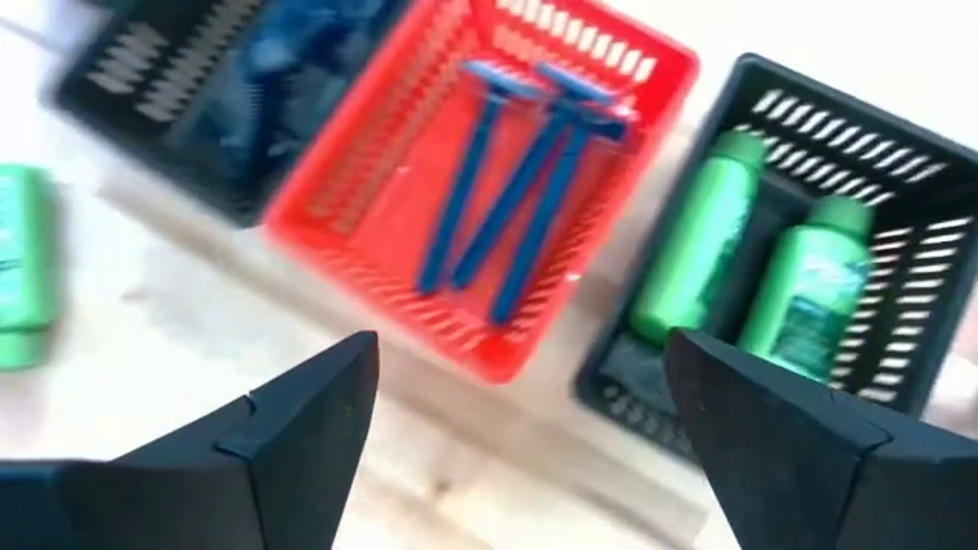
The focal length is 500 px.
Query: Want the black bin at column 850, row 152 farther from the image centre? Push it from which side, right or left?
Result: left
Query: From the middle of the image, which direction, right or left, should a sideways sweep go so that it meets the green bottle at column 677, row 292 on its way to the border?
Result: right
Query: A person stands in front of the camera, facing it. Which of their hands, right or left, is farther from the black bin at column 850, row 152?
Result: right
